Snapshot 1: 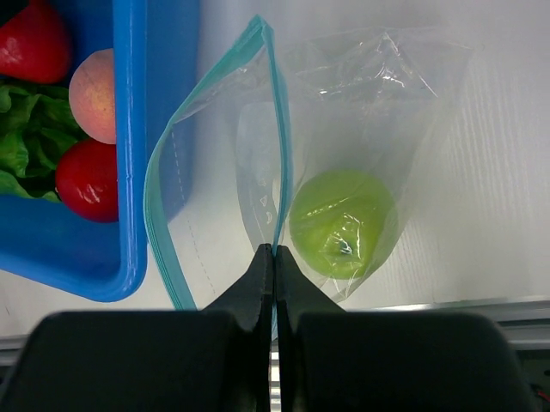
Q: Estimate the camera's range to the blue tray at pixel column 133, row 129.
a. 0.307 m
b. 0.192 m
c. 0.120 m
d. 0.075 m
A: b
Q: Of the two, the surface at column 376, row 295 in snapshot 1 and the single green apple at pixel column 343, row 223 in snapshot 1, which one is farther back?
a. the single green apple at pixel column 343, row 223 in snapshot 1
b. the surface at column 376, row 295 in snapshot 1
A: b
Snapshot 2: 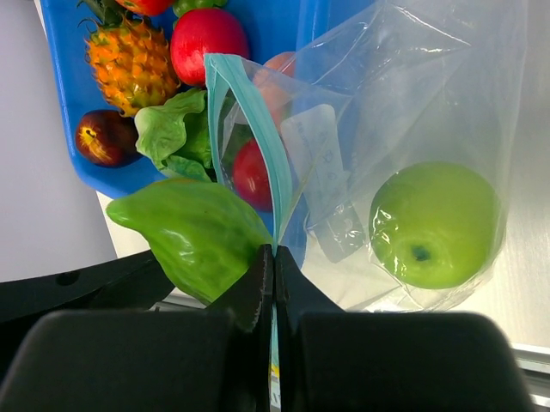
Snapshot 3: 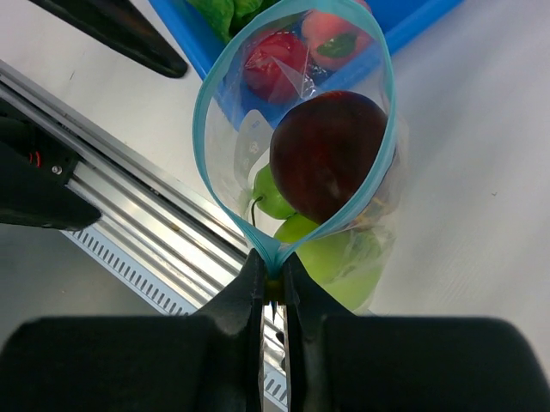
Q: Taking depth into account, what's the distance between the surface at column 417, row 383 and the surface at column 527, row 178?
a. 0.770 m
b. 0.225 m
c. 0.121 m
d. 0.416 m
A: d
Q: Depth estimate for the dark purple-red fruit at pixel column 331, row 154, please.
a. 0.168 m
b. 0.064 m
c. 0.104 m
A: a
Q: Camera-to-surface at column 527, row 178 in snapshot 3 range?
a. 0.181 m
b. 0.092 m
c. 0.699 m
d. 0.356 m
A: d
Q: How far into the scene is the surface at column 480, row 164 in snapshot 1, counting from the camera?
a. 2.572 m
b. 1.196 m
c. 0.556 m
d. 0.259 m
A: d
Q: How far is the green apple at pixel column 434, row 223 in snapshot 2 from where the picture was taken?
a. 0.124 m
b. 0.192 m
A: b
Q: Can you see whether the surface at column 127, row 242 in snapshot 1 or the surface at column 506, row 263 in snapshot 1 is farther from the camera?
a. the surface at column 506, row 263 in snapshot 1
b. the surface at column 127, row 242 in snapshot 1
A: a
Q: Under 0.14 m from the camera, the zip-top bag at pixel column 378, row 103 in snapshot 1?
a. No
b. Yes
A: a
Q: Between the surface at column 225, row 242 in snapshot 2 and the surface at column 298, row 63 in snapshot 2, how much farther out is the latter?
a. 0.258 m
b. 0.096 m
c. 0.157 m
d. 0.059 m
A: d
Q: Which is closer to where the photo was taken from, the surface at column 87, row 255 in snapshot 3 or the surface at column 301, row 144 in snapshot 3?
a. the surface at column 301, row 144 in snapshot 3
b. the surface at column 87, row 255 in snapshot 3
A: a
